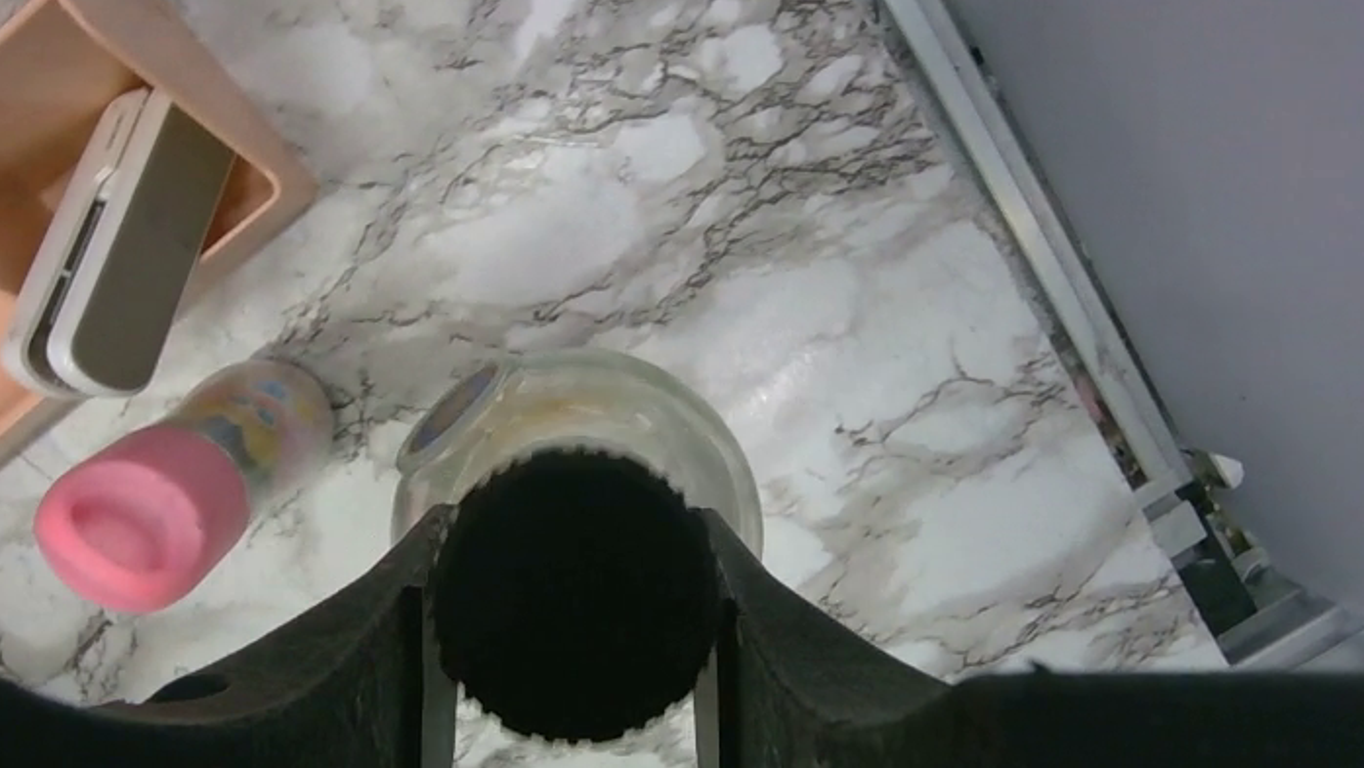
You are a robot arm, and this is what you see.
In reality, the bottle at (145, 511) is 1.5in wide.
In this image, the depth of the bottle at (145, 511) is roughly 8.1in.
